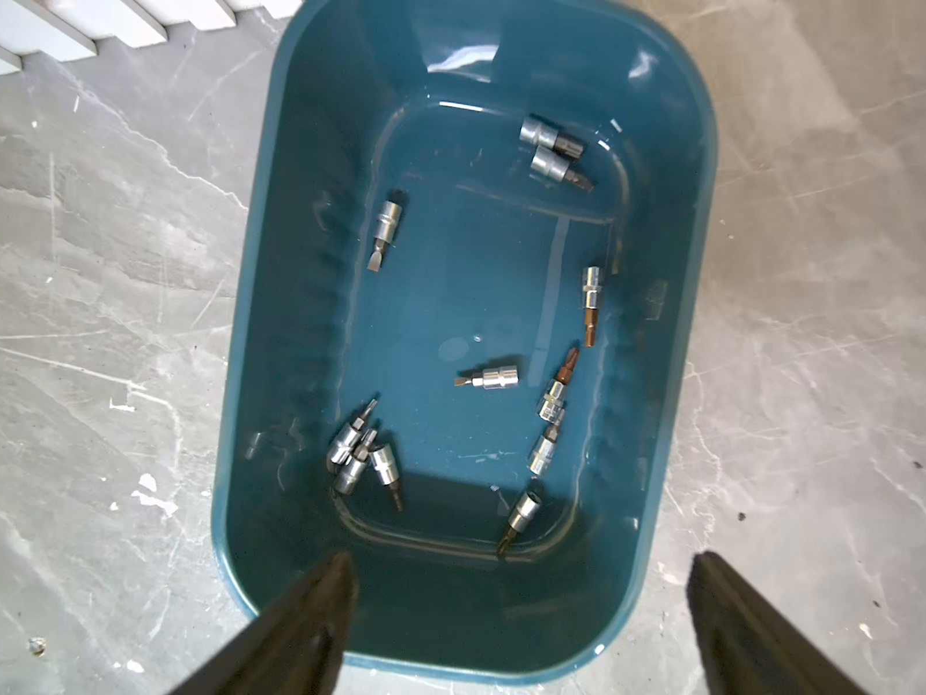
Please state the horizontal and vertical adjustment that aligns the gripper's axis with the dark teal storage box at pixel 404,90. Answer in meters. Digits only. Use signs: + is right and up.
(-0.055, 0.107)

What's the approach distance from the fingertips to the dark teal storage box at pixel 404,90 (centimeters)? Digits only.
15.7

